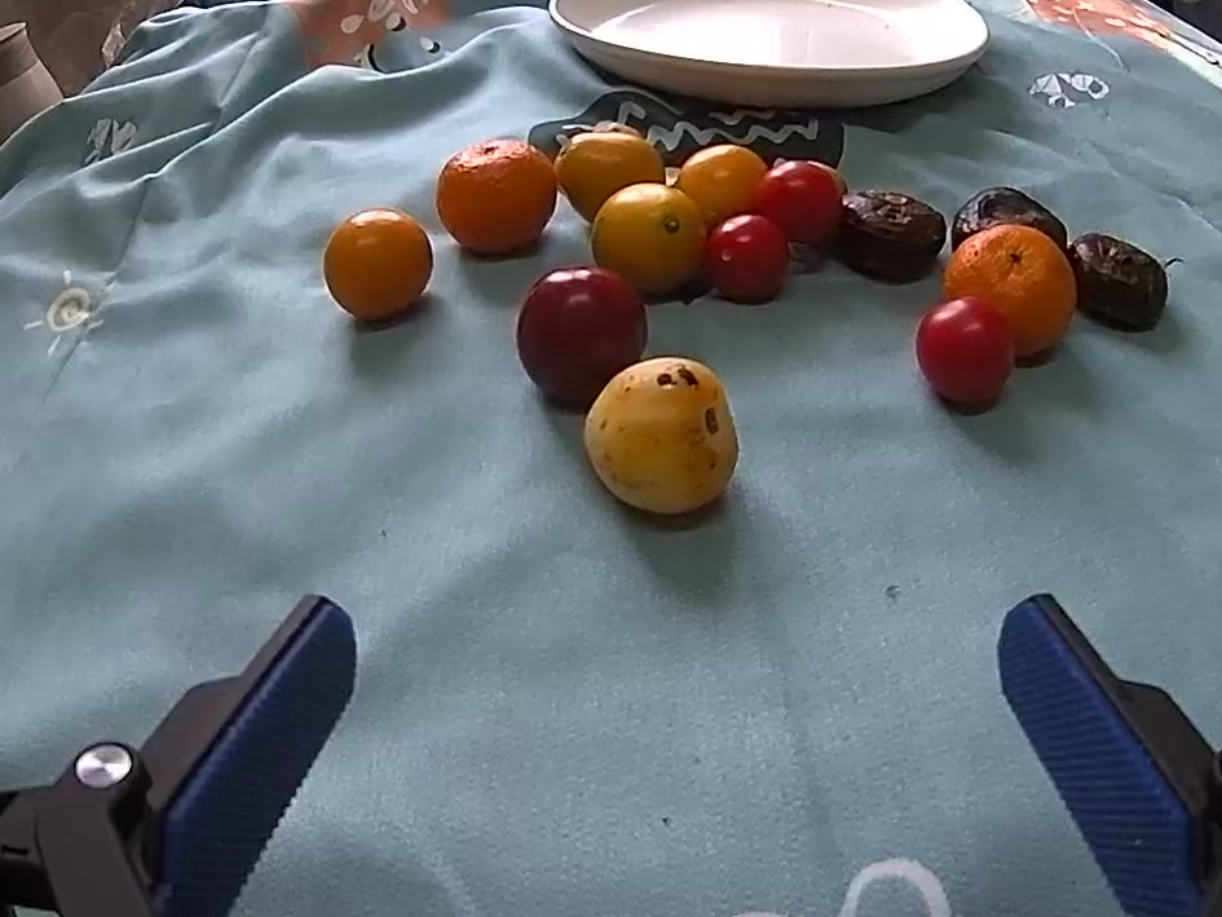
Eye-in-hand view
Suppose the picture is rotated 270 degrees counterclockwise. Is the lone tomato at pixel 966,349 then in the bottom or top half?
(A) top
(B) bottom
(B) bottom
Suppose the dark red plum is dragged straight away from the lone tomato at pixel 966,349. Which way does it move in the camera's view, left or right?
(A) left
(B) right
(A) left
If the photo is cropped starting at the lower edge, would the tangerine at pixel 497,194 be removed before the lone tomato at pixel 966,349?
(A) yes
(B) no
(B) no
